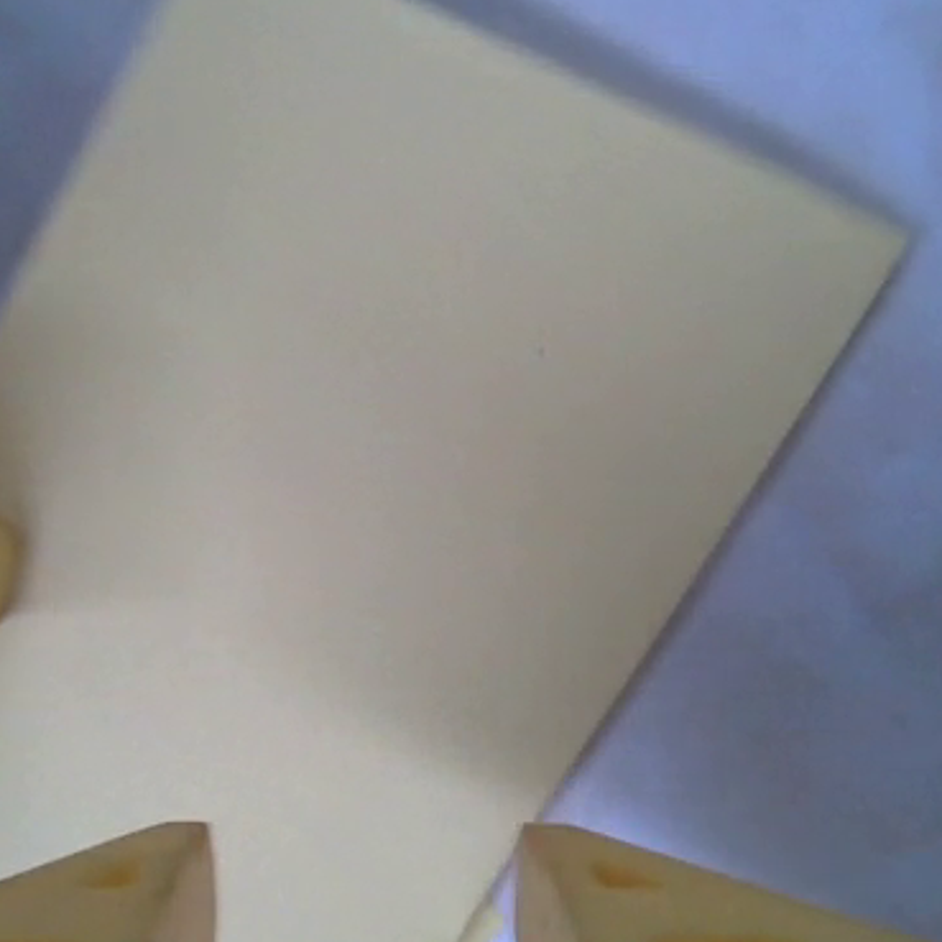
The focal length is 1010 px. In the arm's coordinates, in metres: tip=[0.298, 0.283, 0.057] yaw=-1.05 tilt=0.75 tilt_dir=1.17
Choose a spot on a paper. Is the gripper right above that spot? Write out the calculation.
Paper: at (402, 358)
Spot straight below the gripper: (537, 797)
Gap right in the picture: about -0.016 m
Gap up in the picture: about 0.061 m
Picture right, in the arm's axes = (cos(yaw), sin(yaw)) = (cos(-1.05), sin(-1.05)) = (0.498, -0.867)
Picture up, in the arm's axes = (-sin(yaw), cos(yaw)) = (0.867, 0.498)
Move = gap right * picture right + gap up * picture up = -0.016 * (0.498, -0.867) + 0.061 * (0.867, 0.498) = (0.045, 0.044) m
Goal = tip + move = (0.298, 0.283) + (0.045, 0.044) = (0.343, 0.327) m
Distance to move = sqrt(0.045^2 + 0.044^2) = 0.063 m
Lined up (within 0.02 m)? 0.063 >= 0.02, so no
